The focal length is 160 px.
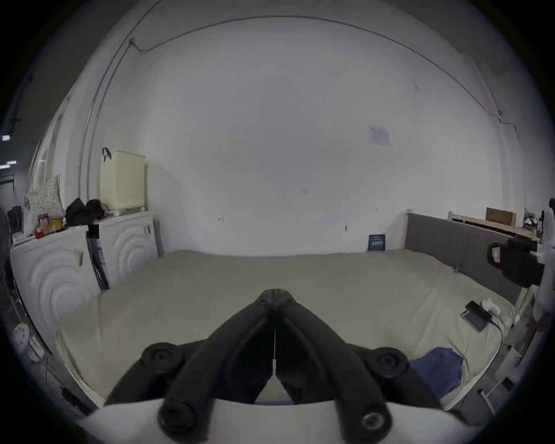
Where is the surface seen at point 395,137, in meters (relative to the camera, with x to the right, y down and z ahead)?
(1.054, -0.760, 1.088)

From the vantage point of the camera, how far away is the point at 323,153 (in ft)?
3.733

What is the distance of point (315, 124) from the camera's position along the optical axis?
110.3cm

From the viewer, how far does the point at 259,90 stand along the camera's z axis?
1064 millimetres

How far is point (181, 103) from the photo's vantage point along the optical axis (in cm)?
107.2

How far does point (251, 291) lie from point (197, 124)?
1.332 meters

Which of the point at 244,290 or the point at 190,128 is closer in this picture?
the point at 244,290

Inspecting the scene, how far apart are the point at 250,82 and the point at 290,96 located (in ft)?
1.253

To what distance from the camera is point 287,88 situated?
1054 millimetres

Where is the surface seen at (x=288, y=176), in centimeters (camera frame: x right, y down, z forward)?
(7.7, -33.8, 117.2)

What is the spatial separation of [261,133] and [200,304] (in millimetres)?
1169

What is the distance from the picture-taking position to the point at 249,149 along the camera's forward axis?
45.16 inches

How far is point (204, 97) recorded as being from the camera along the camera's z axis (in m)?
1.070

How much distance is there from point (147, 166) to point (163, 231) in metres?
0.643

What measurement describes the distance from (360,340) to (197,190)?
136.1 cm

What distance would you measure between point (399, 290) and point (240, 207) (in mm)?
1139

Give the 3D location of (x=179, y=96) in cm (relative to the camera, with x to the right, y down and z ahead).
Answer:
(-93.0, -119.5, 105.6)

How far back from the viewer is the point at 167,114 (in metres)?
1.086

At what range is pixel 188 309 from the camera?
0.520m

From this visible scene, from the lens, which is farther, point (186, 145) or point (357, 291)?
point (186, 145)

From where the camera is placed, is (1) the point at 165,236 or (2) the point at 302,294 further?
(1) the point at 165,236
